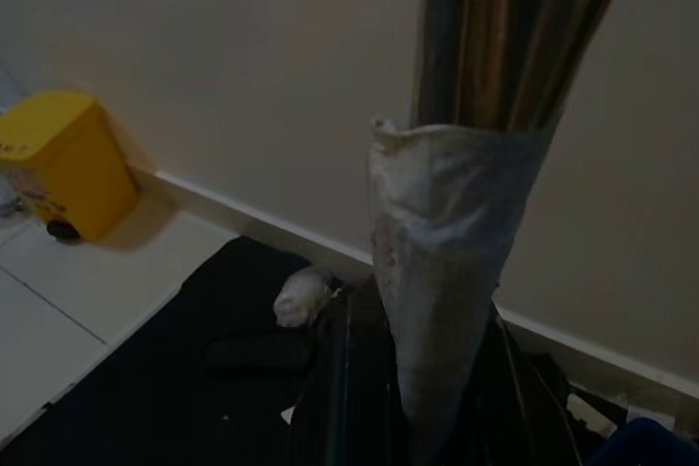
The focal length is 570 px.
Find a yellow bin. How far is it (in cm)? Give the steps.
Location: (53, 148)
Opposite edges: (25, 200), (105, 126)
Apparent size = sqrt((105 - 25)^2 + (200 - 126)^2) = 109 px
Actual size: about 20.1 cm
Depth = focal length * actual size / apparent size = 570 * 20.1 / 109 = 105.1 cm
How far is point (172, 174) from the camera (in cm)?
108.5
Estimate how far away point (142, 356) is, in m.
0.906
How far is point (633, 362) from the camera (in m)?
0.711
